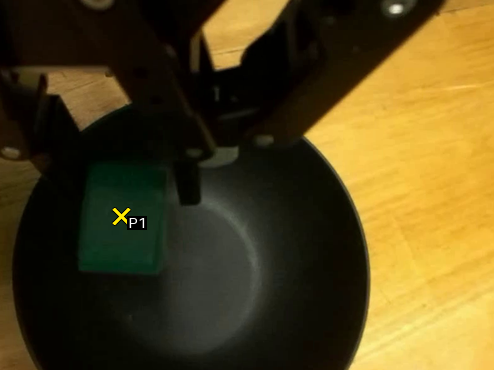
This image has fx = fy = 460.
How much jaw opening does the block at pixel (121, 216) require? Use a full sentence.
A grasp on the block at pixel (121, 216) requires a jaw opening of about 30 millimetres.

